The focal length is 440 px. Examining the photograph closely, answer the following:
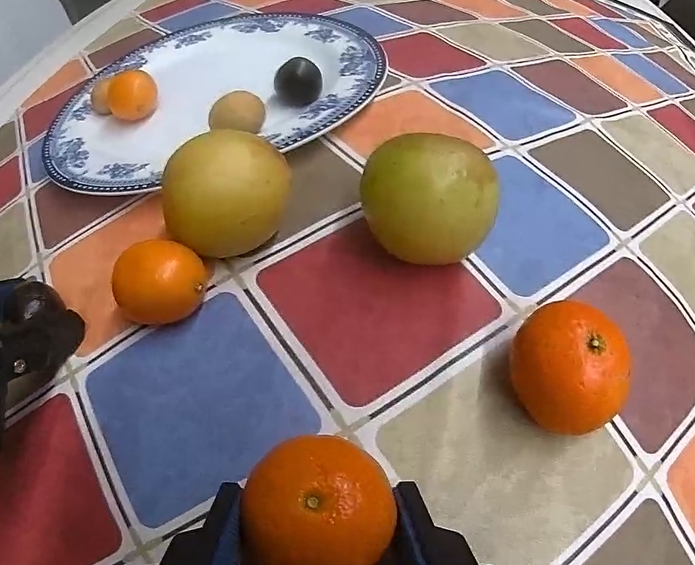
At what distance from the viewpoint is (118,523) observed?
0.368 ft

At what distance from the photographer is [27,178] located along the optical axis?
9.00 inches

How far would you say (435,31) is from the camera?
0.309 metres

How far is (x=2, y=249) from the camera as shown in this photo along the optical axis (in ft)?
0.628

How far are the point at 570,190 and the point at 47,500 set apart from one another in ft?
0.854

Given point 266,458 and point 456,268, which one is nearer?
point 266,458

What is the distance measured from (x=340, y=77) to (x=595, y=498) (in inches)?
9.42

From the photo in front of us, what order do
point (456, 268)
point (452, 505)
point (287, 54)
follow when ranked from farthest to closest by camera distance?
point (287, 54) → point (456, 268) → point (452, 505)

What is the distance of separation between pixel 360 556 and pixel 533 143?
0.214 metres

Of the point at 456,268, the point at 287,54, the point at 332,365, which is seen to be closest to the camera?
the point at 332,365

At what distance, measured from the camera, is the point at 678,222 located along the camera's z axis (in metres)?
0.189

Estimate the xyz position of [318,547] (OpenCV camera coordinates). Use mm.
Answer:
(-6, 58, 85)

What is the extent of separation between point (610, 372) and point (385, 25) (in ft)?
1.031

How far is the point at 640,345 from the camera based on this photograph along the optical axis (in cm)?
14.6

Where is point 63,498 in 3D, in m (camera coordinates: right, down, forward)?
(-0.099, 0.070, 0.116)

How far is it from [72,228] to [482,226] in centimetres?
19.0

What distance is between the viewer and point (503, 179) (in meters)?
0.198

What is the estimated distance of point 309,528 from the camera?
0.086 m

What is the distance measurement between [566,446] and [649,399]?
44mm

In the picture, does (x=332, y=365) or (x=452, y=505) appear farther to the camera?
(x=332, y=365)

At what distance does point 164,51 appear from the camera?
0.293 metres

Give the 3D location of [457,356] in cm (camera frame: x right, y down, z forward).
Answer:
(3.7, 2.4, 14.4)
